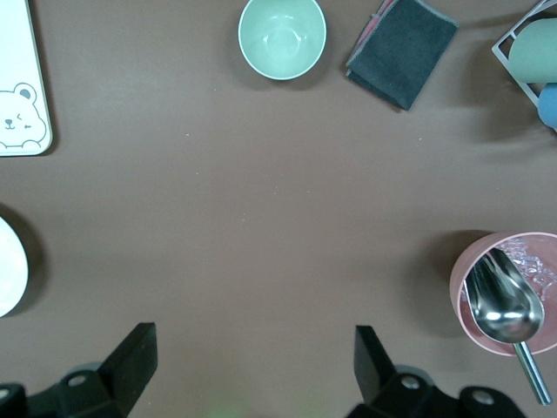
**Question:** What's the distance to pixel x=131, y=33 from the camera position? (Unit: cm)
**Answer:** 50.7 cm

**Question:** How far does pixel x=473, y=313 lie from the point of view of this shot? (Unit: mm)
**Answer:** 514 mm

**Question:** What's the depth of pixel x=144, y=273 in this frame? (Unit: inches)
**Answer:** 22.9 in

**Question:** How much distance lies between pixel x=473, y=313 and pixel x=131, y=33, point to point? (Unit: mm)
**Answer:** 675 mm

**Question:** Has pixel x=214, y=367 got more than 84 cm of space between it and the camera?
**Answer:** No

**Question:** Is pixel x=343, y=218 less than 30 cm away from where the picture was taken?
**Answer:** No

